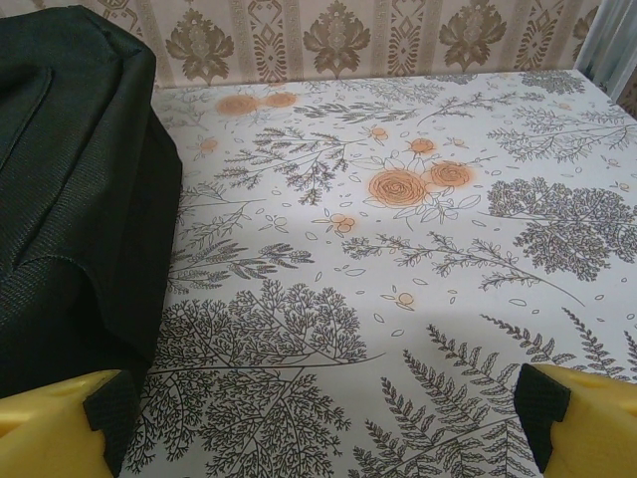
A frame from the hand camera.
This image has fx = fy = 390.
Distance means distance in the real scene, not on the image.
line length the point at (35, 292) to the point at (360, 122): 0.274 m.
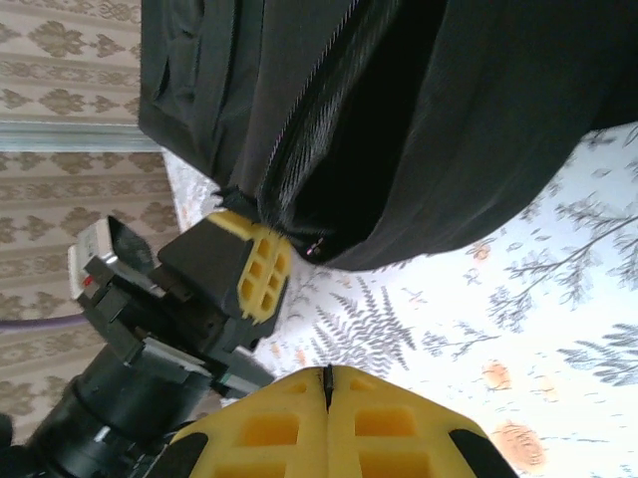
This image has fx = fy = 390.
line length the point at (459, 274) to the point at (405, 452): 0.182 m.
